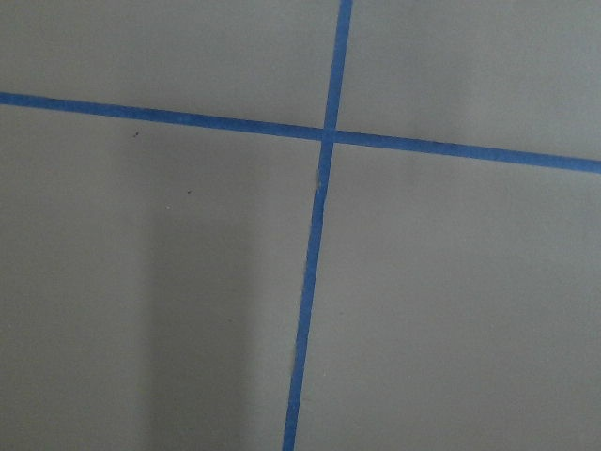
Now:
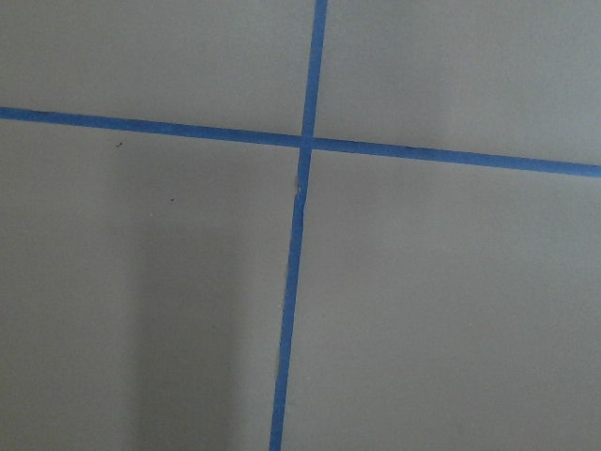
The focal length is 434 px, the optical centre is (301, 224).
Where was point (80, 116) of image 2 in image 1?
[96, 104]
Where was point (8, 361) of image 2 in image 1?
[26, 349]
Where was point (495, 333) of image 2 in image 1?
[516, 335]
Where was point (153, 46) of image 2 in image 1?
[171, 32]
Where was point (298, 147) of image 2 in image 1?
[319, 141]
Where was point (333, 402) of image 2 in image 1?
[349, 399]
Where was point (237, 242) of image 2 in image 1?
[254, 237]
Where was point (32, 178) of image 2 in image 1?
[47, 166]
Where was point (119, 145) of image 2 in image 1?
[136, 134]
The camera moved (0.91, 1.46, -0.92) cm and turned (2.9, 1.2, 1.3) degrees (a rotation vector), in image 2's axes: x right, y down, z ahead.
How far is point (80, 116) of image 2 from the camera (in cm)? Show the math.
In image 1: (96, 104)
Lens distortion: small
With the camera's turn undone = (96, 104) rotated by (-2.9, -1.2, -1.3) degrees = (85, 131)
Disparity in y = 131 - 116 = 15 px
Pixels from centre = 131 - 224 = -93 px
Depth = (focal length * move down - pixels from centre * move ahead) / disparity = (434 * 1.46 - (-93) * (-0.92)) / 15 = (633.64 - 85.56) / 15 = 548.08 / 15 = 36.5 cm
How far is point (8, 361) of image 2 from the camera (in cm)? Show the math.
In image 1: (26, 349)
Lens distortion: small
With the camera's turn undone = (26, 349) rotated by (-2.9, -1.2, -1.3) degrees = (12, 382)
Disparity in y = 382 - 361 = 21 px
Pixels from centre = 382 - 224 = 158 px
Depth = (focal length * move down - pixels from centre * move ahead) / disparity = (434 * 1.46 - 158 * (-0.92)) / 21 = (633.64 - (-145.36)) / 21 = 779 / 21 = 37.1 cm
